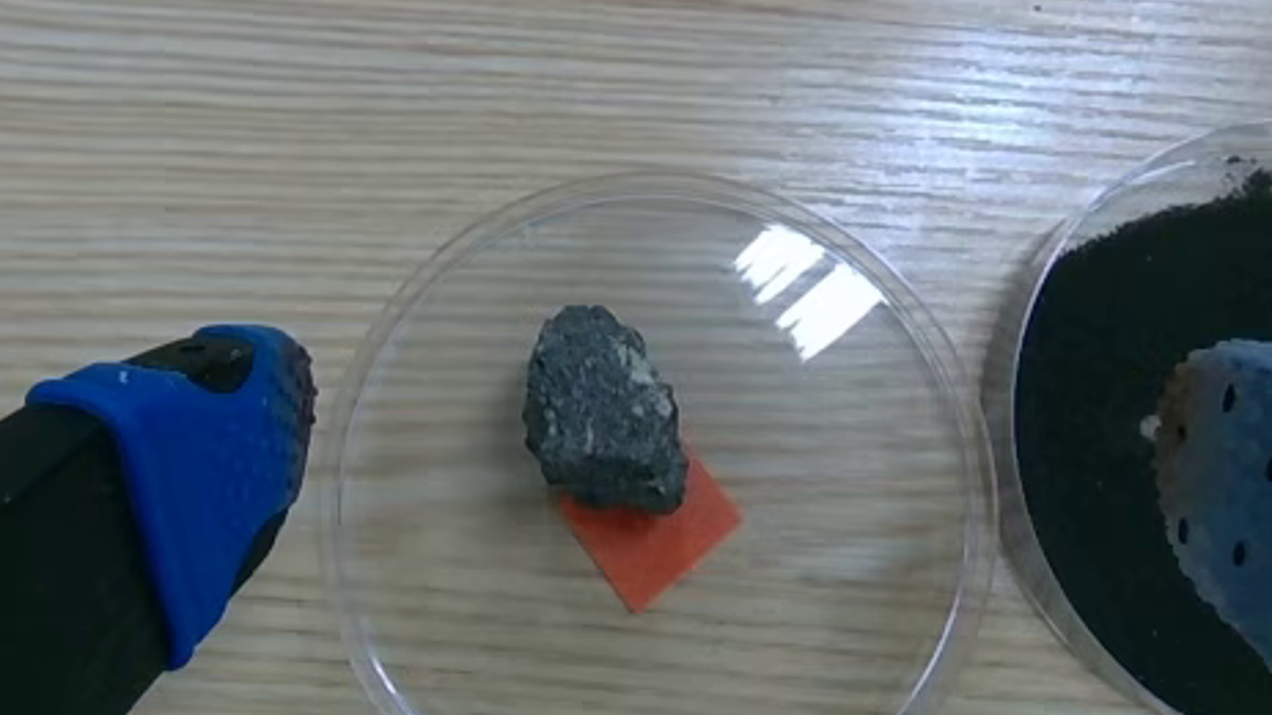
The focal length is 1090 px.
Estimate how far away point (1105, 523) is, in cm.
15.9
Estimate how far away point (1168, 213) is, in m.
0.168
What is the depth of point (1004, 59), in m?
0.171
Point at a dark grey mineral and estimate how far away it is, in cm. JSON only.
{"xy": [600, 416], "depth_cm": 13.8}
